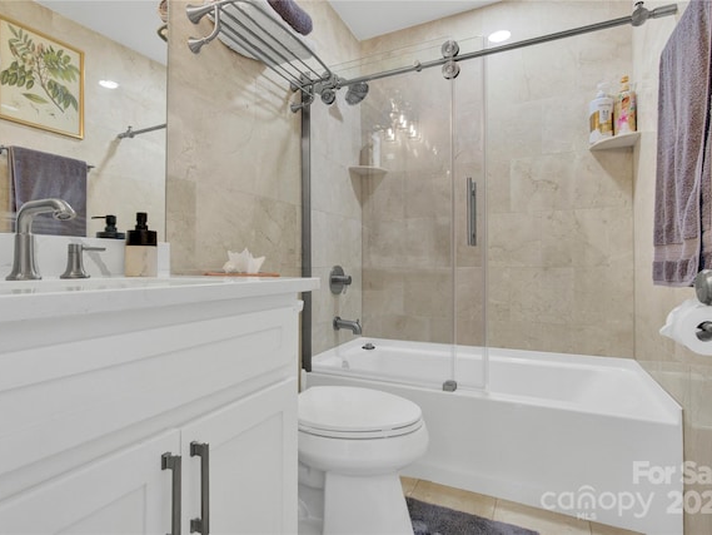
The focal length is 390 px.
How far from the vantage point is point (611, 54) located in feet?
6.67

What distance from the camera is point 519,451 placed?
5.12ft

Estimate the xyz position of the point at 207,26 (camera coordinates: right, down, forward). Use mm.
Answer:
(-535, -865, 1421)

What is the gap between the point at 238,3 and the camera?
4.39ft

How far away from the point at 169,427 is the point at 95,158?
0.79 metres

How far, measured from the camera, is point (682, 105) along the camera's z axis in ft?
3.67

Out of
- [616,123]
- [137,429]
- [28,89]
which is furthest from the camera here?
[616,123]

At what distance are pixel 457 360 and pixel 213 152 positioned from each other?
1393 millimetres

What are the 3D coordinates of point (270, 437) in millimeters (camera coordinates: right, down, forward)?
(-179, 360, 832)

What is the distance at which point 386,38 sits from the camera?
2604 mm

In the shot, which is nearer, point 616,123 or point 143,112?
point 143,112

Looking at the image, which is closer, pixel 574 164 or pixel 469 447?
pixel 469 447

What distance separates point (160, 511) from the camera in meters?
0.60

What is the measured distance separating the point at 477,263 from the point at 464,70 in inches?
38.4

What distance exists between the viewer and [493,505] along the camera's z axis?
1.56 metres

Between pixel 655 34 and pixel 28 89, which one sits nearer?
pixel 28 89

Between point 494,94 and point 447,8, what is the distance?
0.58 meters

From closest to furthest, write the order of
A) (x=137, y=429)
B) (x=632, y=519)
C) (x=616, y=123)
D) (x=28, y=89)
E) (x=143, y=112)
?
(x=137, y=429) < (x=28, y=89) < (x=143, y=112) < (x=632, y=519) < (x=616, y=123)

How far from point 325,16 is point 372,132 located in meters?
0.71

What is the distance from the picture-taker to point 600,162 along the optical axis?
2061 millimetres

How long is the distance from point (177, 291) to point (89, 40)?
0.86 metres

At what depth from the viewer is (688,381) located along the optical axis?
1284 mm

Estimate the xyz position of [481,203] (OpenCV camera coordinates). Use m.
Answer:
(0.64, -0.33, 2.00)
